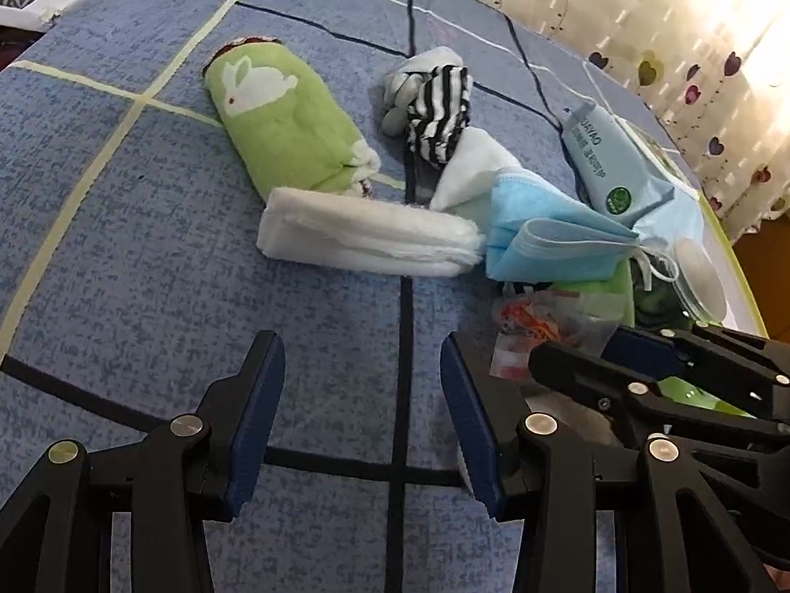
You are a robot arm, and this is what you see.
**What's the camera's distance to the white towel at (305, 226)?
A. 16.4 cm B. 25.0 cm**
A

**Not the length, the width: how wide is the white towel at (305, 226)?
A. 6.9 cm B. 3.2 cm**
B

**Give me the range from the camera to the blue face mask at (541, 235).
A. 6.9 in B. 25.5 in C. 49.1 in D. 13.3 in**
A

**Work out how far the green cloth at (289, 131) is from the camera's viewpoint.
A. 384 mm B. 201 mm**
B

